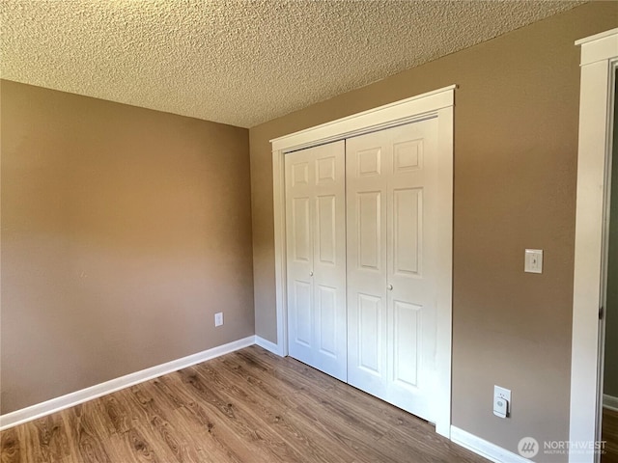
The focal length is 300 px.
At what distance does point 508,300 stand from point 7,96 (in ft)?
11.0

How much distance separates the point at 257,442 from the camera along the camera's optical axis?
6.22ft

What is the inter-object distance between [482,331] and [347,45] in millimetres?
1779

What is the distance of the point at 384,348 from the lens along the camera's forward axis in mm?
2244

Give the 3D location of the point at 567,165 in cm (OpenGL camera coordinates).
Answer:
(121, 31, -142)

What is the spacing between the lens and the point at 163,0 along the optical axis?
4.26ft

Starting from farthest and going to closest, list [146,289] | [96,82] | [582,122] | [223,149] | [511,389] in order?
[223,149], [146,289], [96,82], [511,389], [582,122]

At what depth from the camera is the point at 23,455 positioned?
1.80 m

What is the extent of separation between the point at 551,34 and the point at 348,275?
1.85 m

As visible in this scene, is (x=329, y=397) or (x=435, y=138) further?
(x=329, y=397)

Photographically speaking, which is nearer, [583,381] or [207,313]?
[583,381]

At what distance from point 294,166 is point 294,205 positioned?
37 centimetres

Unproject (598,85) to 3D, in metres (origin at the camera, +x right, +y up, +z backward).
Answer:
(1.27, 0.64, -1.33)

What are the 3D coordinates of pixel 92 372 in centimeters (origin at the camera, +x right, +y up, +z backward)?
(-169, -111, -237)

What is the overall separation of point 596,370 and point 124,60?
293cm

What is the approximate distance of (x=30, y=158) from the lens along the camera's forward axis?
2.10m

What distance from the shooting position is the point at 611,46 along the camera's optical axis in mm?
1294

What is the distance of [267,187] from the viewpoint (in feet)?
10.2

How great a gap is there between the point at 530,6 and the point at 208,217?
272cm

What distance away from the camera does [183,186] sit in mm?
2822

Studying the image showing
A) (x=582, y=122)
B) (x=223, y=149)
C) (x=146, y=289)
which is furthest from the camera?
(x=223, y=149)

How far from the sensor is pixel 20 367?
2.09 m
